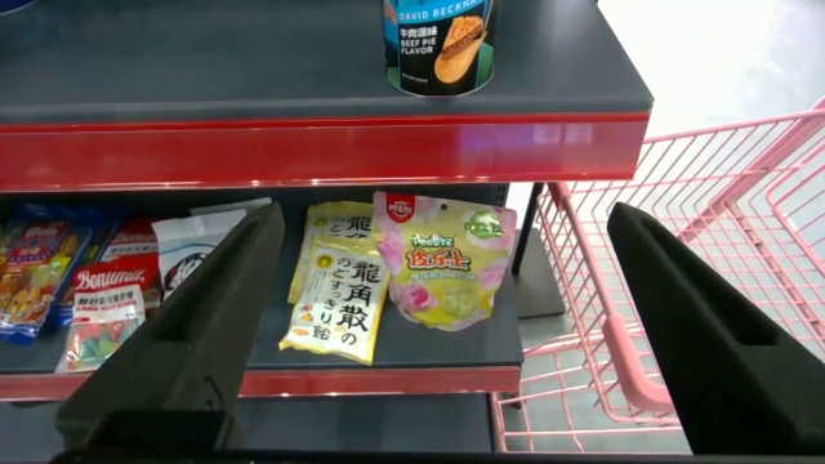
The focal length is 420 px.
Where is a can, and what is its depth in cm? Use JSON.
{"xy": [440, 31], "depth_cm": 22.1}
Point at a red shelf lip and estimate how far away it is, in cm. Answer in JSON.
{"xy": [302, 382], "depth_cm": 59.2}
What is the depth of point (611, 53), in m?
0.272
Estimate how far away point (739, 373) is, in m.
0.074
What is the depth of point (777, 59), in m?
1.732
